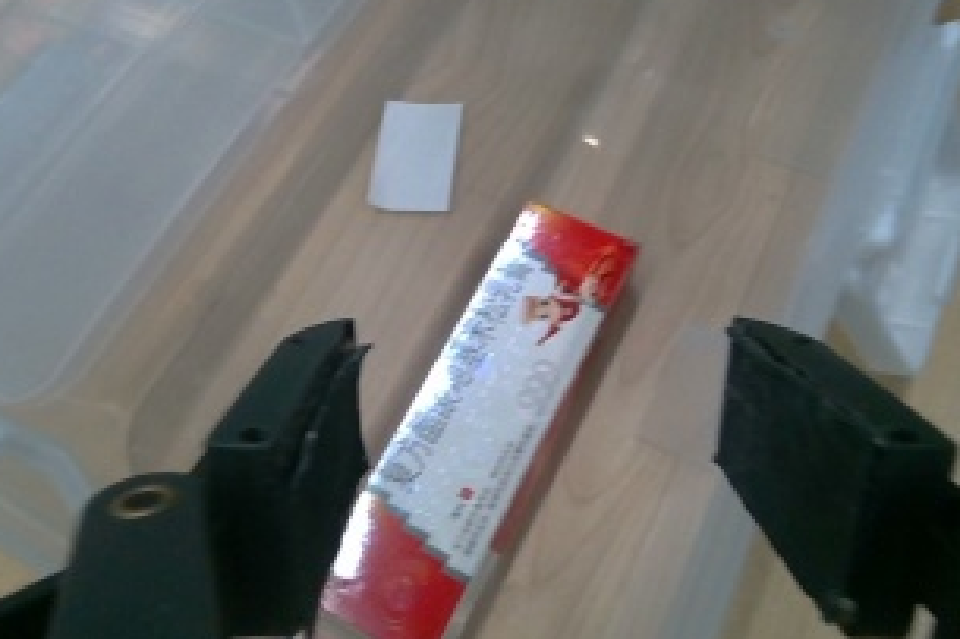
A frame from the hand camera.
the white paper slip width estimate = 3.1 cm
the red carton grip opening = 4.0 cm
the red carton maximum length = 13.8 cm
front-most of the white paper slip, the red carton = The red carton
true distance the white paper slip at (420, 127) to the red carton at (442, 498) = 15.3 cm
